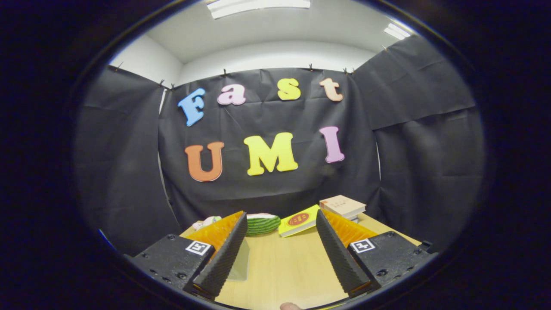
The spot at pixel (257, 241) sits 20.0 inches from the camera.
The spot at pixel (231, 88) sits 40.6 inches from the camera.
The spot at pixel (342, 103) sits 40.9 inches from the camera.
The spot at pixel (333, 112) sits 40.7 inches from the camera.
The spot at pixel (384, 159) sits 38.2 inches from the camera.
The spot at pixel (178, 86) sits 39.1 inches from the camera.
